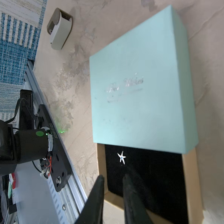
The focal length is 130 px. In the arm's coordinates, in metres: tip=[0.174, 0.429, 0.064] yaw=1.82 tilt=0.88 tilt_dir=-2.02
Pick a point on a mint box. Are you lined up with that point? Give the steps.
Mint box: at (140, 87)
Where the gripper would land, going straight down: (145, 165)
Error right in the image ≈ 0.016 m, ignoring height (the point only appears left of the landing spot because of the viewpoint)
Error up in the image ≈ 0.067 m
Image right, in the arm's axes = (cos(yaw), sin(yaw)) = (cos(1.82), sin(1.82)) = (-0.247, 0.969)
Image up, in the arm's axes = (-sin(yaw), cos(yaw)) = (-0.969, -0.247)
Move = error right × image right + error up × image up = 0.016 × (-0.247, 0.969) + 0.067 × (-0.969, -0.247) = (-0.069, -0.001) m
New position = tip + move = (0.174, 0.429) + (-0.069, -0.001) = (0.105, 0.428) m
Distance to move = √((-0.069)² + (-0.001)²) = 0.069 m
Lined up (within 0.02 m)? 0.069 ≥ 0.02, so no
